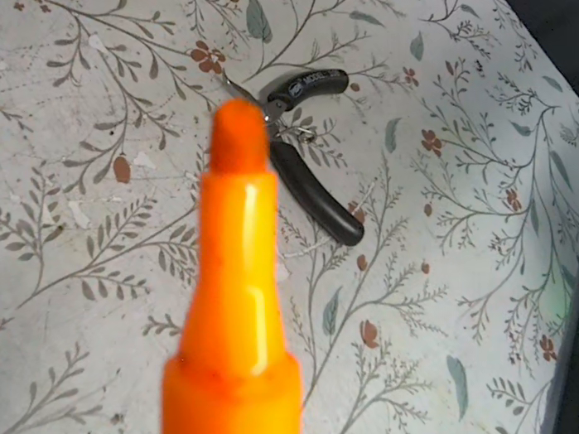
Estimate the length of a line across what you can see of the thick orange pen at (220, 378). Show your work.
Real size: about 1.5 cm
Edges: (163, 378), (300, 378)
Size in pixels = 300 - 163 = 137 px
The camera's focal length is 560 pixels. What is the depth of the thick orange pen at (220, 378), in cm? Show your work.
Depth = focal length * real size / size in pixels = 560 * 1.5 / 137 = 6.1 cm
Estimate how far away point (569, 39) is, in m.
0.558
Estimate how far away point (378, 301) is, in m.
0.266
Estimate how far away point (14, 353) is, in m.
0.169
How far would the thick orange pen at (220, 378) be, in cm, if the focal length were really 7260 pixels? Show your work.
Depth = focal length * real size / size in pixels = 7260 * 1.5 / 137 = 79.5 cm
